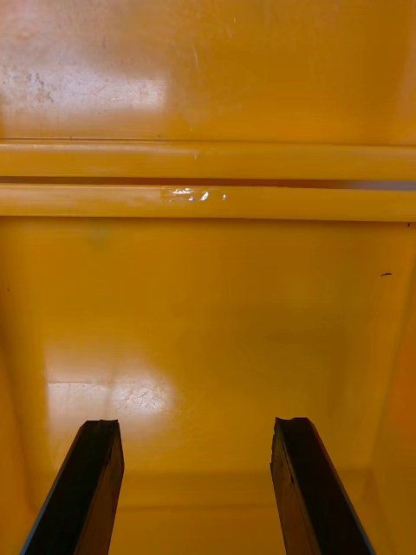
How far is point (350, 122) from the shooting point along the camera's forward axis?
0.699 ft

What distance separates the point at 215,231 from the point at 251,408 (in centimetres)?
14.9

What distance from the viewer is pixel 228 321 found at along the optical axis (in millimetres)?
251

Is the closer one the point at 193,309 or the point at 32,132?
the point at 32,132

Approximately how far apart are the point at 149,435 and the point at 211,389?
0.07m

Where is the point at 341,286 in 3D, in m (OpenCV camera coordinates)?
(0.102, 0.013, 0.246)

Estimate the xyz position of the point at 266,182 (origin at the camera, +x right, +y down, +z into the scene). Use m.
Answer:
(0.031, -0.041, 0.160)

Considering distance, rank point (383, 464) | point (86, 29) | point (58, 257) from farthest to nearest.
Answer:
point (383, 464) → point (58, 257) → point (86, 29)

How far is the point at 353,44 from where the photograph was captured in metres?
0.20

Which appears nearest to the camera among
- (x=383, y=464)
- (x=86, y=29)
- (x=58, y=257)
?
(x=86, y=29)

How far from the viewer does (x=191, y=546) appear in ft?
0.92

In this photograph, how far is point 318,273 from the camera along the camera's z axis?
24.2 cm

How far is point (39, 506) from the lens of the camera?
299 millimetres

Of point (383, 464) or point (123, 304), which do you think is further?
point (383, 464)

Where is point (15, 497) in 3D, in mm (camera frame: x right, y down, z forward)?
(-153, 189, 279)

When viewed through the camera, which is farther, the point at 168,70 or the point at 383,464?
the point at 383,464

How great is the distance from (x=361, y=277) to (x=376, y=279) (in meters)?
0.01

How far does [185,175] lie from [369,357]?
8.20 inches

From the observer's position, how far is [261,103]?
20.8cm

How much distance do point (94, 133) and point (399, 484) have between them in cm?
33.9

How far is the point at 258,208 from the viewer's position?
0.16 meters

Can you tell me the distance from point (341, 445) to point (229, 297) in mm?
171

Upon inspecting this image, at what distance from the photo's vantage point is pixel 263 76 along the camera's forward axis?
0.20m
